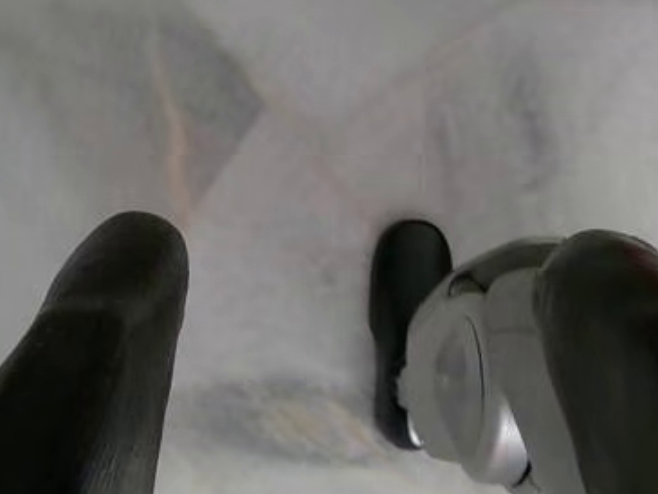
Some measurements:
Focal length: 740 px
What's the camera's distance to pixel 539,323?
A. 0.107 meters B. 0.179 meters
A. 0.107 meters
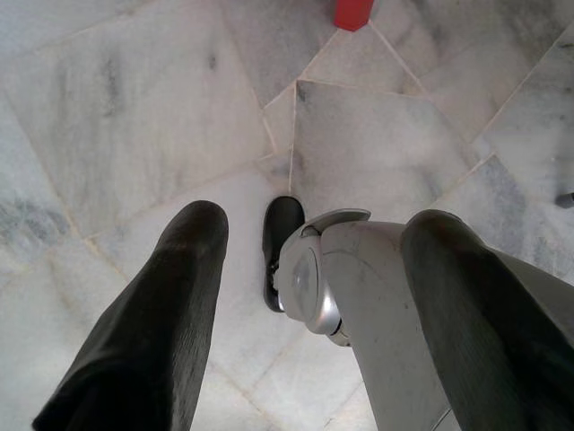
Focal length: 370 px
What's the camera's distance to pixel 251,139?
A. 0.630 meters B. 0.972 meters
A. 0.630 meters
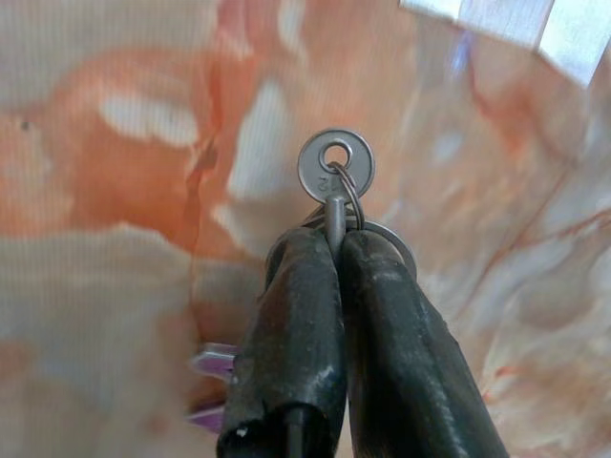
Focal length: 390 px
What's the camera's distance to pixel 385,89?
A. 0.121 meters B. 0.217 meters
A. 0.121 meters
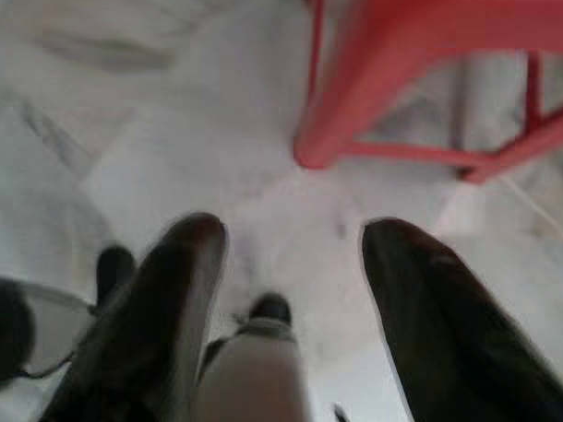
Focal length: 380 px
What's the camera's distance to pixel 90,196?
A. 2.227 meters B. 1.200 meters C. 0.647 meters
C. 0.647 meters
